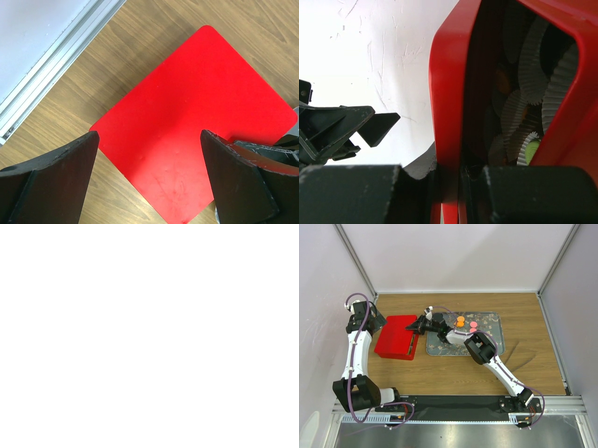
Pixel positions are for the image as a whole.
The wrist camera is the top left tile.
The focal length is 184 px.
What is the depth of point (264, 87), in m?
0.265
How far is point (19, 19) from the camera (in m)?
0.246
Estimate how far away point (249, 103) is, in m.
0.268
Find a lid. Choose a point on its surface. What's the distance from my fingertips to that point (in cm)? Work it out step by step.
Where the fingertips would meet: at (148, 133), depth ≈ 14.9 cm
Lid: at (196, 126), depth ≈ 26.7 cm
Ahead = object depth − fingertip depth = 26.7 − 14.9 = 11.8 cm
Right of the fingertips ≈ 6.8 cm
Down from the fingertips ≈ 0.3 cm
Total distance = √(ahead² + right² + down²) = √(11.8² + 6.8² + 0.3²) = 13.6 cm
